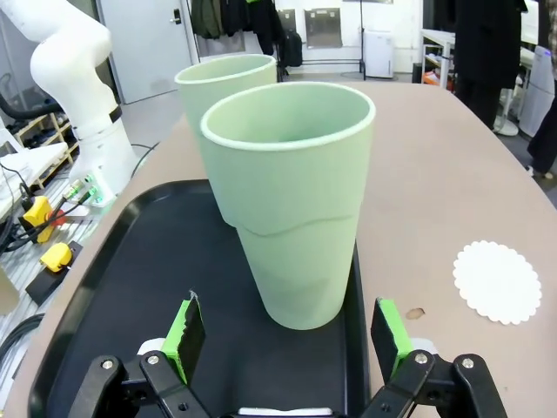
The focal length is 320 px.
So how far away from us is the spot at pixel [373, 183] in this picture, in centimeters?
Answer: Depth: 36 cm.
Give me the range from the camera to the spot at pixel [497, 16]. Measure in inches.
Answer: Roughly 46 in from the viewpoint.
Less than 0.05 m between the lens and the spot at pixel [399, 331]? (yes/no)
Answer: no
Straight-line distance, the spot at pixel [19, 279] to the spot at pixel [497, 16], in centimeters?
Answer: Straight line: 224 cm.
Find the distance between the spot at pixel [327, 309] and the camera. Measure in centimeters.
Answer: Depth: 22 cm.
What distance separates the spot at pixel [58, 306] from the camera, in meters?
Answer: Close to 0.26 m.
